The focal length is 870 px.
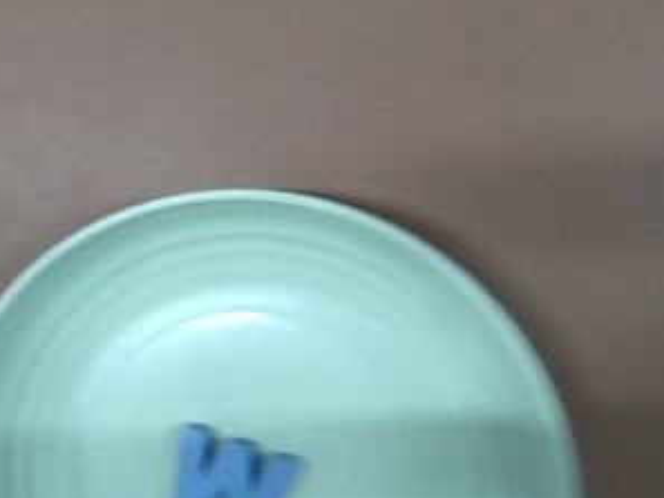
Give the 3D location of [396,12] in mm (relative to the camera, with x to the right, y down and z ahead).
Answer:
(19, -72, 273)

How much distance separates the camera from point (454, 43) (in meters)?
0.272

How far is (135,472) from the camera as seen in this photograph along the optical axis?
0.283 meters

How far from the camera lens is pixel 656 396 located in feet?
0.899

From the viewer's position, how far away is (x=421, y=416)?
0.272 metres

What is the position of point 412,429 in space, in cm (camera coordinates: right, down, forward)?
(2.5, 5.8, 27.3)

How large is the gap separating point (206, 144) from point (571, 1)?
11.9 centimetres

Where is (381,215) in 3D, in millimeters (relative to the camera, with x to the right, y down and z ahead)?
(15, -10, 277)

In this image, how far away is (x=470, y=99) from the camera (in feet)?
0.895

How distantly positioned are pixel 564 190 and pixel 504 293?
1.43 inches

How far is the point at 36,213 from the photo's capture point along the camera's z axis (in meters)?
0.287

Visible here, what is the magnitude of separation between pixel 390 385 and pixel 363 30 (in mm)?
111

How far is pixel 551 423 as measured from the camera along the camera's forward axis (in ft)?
0.823

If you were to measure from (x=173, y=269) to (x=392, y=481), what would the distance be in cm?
9.8

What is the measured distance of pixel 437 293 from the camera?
0.845 feet

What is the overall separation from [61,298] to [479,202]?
13.5 centimetres

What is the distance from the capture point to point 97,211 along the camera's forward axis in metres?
0.285

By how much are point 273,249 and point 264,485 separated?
0.078 meters
